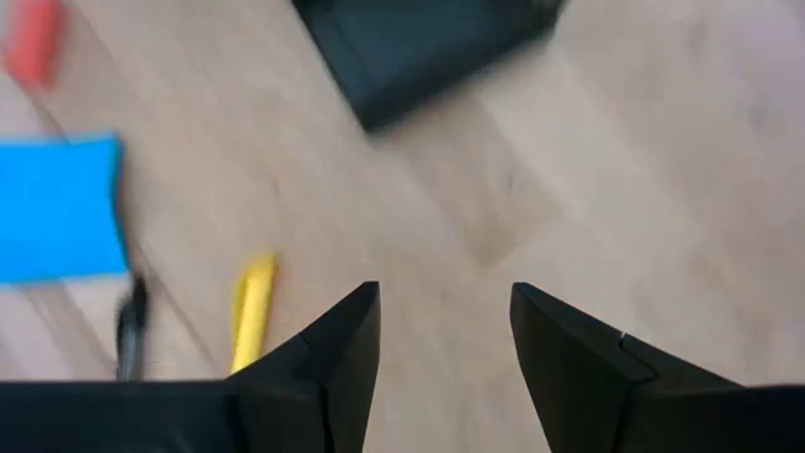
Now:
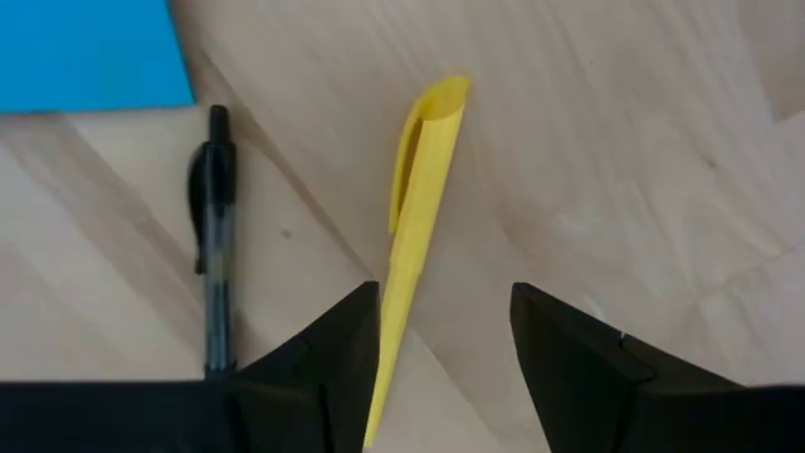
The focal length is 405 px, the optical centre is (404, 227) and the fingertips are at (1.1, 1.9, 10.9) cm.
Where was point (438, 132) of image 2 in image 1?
[257, 286]
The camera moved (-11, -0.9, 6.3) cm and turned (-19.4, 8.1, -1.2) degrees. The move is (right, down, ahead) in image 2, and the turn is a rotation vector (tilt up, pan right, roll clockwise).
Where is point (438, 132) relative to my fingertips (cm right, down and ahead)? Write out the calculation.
Same point in image 1: (257, 286)
Lens distortion: small
With the camera's turn undone = (257, 286) rotated by (19.4, -8.1, 1.2) degrees = (186, 143)
Shift in x = 186 − 438 = -252 px
Pixels from centre = 186 − 404 = -218 px
Depth = (focal length × move right − pixels from centre × move ahead) / shift = (405 × (-11) − (-218) × 6.3) / (-252) = (-4455 − (-1373.4)) / (-252) = -3081.6 / (-252) = 12.2 cm
Right of the camera = (x − centre x) × depth / focal length = (438 − 404) × 12.2 / 405 = 1.0 cm
Down from the camera = (y − centre y) × depth / focal length = (132 − 227) × 12.2 / 405 = -2.9 cm
From the fingertips = (right, down, depth) − fingertips = (1.0, -2.9, 12.2) − (1.1, 1.9, 10.9) = (-0.1, -4.8, 1.3) cm
Would closing now pinch that exact spot? no
